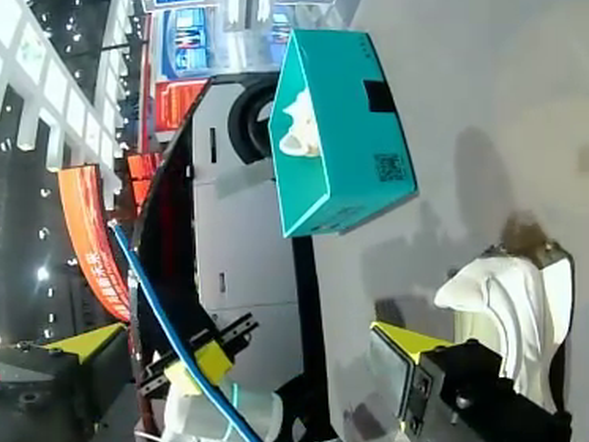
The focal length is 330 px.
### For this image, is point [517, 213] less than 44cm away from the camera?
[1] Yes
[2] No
[1]

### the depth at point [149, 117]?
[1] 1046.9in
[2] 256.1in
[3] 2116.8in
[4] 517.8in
[2]

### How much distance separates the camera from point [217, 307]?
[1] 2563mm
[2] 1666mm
[1]

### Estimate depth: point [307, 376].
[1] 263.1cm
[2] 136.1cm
[1]

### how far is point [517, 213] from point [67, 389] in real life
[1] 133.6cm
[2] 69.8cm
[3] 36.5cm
[3]

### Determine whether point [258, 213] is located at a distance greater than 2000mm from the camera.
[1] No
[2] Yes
[2]

